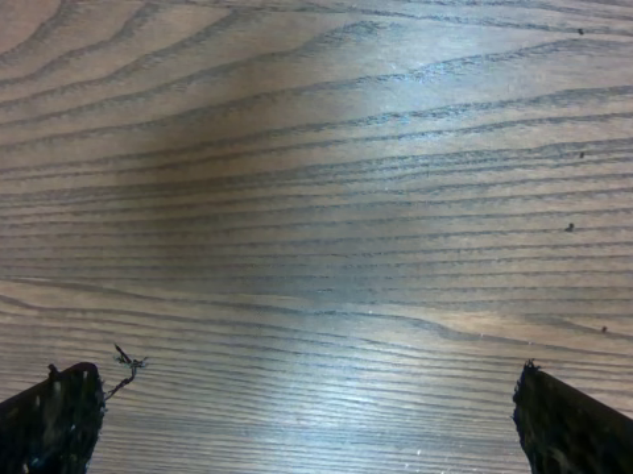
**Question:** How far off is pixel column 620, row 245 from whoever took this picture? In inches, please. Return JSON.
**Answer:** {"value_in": 7.5}

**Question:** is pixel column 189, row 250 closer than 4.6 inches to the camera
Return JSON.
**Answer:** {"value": false}

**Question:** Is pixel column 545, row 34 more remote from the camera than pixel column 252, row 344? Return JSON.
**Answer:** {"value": false}

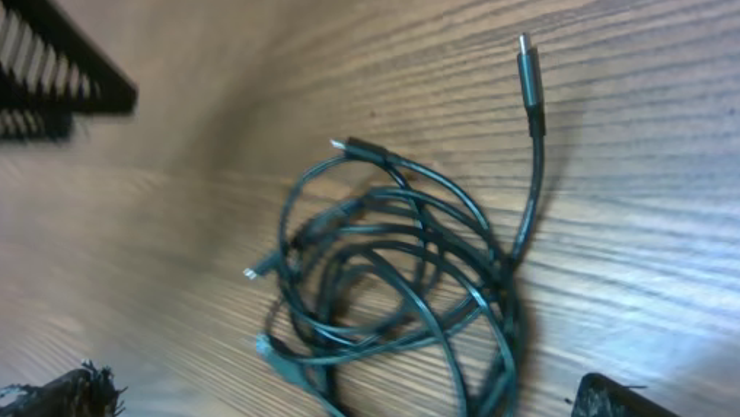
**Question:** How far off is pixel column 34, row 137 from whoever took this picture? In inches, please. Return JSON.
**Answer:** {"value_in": 10.1}

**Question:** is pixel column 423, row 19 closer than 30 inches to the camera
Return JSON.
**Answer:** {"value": true}

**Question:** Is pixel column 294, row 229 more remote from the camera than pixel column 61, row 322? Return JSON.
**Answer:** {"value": false}

